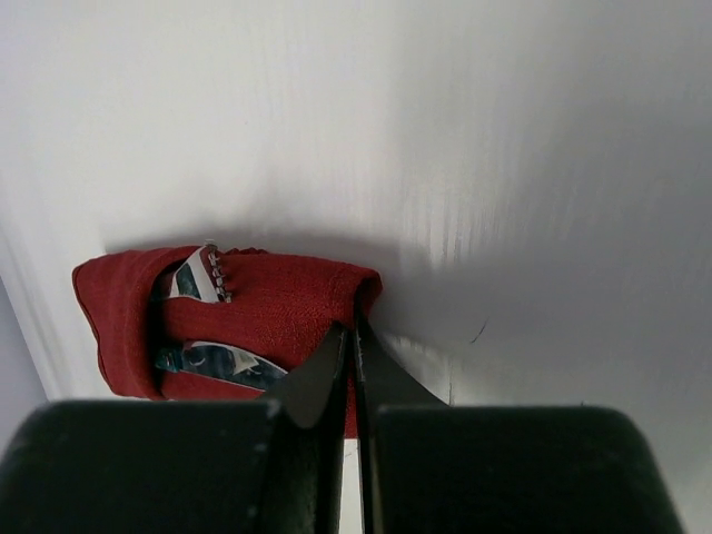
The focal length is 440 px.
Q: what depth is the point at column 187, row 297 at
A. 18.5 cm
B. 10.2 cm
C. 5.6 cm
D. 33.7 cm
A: A
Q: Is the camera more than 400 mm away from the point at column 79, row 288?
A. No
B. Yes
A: A
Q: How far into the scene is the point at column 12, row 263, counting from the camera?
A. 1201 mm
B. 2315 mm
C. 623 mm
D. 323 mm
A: C
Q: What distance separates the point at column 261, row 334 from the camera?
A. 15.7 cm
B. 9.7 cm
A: A
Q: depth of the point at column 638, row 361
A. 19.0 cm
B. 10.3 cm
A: B
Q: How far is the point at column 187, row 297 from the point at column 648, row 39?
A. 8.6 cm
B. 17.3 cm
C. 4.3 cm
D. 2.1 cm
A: B
